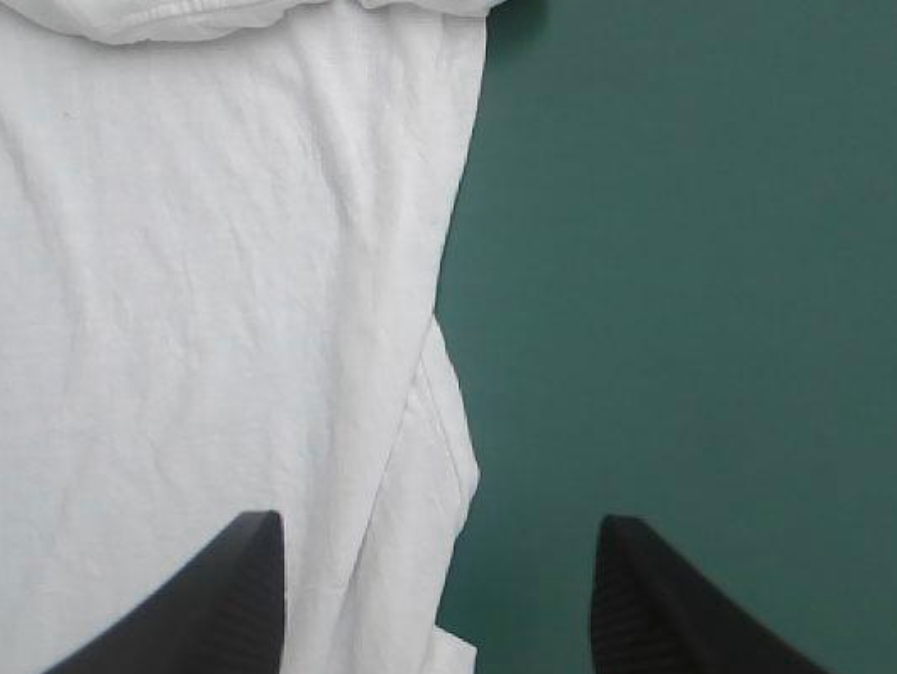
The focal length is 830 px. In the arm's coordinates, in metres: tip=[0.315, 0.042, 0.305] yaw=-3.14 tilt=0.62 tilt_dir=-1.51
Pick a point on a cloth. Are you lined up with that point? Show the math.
Cloth: pixel (166, 249)
Going straight down, the gripper lands at: (449, 573)
Gap right in the picture ≈ -0.127 m
Gap up in the picture ≈ 0.136 m
Picture right, in the arm's axes = (cos(yaw), sin(yaw)) = (cos(-3.14), sin(-3.14)) = (-1.000, -0.002)
Picture up, in the arm's axes = (-sin(yaw), cos(yaw)) = (0.002, -1.000)
Move = gap right · picture right + gap up · picture up = -0.127 · (-1.000, -0.002) + 0.136 · (0.002, -1.000) = (0.127, -0.136) m
New position = tip + move = (0.315, 0.042) + (0.127, -0.136) = (0.442, -0.094) m
Distance to move = √(0.127² + (-0.136)²) = 0.186 m
Lined up (within 0.02 m)? 0.186 ≥ 0.02, so no
